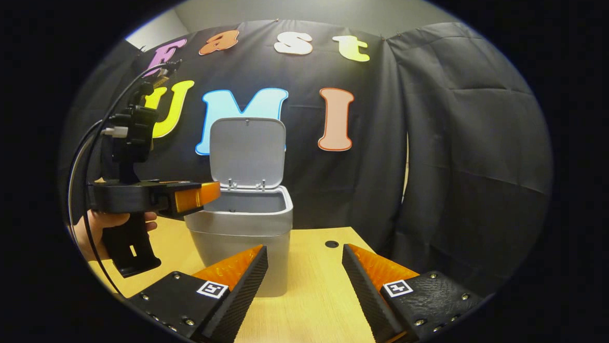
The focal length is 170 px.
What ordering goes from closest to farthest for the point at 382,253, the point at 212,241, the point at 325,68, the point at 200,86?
the point at 212,241 → the point at 200,86 → the point at 325,68 → the point at 382,253

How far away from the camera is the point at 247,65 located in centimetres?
53.4

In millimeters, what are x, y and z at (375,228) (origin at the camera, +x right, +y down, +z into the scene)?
(354, 317, 721)

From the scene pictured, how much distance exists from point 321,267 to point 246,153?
16.57 inches

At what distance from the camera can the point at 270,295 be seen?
0.887ft

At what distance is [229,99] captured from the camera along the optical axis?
52.5 centimetres

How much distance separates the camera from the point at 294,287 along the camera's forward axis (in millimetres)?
318

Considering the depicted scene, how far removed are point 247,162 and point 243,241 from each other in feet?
0.735

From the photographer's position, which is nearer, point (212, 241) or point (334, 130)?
point (212, 241)

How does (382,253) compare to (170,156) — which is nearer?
(170,156)

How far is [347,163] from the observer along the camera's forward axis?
0.687 metres

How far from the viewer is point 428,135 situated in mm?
529

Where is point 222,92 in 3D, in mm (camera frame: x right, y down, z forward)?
(-316, -353, 518)

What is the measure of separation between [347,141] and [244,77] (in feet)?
1.720

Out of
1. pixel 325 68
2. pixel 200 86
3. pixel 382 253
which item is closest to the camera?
pixel 200 86

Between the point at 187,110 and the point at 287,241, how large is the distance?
662mm

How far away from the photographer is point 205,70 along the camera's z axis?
501 mm

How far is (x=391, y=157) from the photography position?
0.658 m

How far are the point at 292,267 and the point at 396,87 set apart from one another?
948mm

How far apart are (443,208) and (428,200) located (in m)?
0.080

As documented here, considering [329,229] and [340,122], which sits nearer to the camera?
[340,122]

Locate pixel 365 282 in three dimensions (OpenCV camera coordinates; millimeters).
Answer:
(38, 78, 76)

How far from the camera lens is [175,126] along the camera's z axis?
0.503 metres
